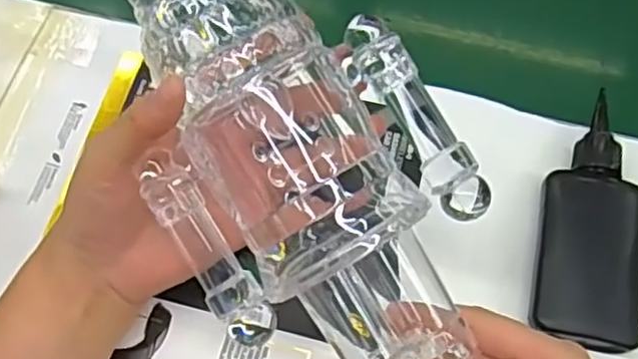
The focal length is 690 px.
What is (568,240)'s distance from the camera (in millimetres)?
370

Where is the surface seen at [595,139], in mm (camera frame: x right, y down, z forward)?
(155, -22, 388)

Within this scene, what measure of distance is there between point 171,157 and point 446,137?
0.119 meters

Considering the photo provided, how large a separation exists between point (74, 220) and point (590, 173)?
0.267 m

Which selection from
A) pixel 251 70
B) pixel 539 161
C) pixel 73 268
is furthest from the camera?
pixel 539 161

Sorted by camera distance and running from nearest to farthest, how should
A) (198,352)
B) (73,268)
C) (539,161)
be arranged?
1. (73,268)
2. (198,352)
3. (539,161)

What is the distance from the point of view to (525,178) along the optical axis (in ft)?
1.297

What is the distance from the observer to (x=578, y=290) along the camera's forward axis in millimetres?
358

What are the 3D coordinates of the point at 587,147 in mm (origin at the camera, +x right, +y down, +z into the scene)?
(151, -18, 390)

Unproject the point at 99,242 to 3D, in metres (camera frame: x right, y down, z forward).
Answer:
(-0.098, 0.028, 0.313)

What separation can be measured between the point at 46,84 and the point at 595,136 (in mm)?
328

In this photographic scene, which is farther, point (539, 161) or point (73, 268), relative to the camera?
point (539, 161)

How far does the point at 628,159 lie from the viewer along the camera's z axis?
385mm

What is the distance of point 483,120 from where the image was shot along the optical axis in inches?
16.35

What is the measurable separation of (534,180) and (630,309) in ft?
0.280

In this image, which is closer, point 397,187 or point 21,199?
point 397,187

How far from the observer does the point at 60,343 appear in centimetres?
31.3

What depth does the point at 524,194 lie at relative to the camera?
1.280 ft

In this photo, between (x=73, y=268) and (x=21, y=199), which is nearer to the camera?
(x=73, y=268)

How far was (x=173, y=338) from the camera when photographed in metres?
0.367

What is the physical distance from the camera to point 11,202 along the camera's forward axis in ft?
1.297

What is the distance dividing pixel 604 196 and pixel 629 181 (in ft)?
0.054

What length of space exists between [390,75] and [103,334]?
0.178m
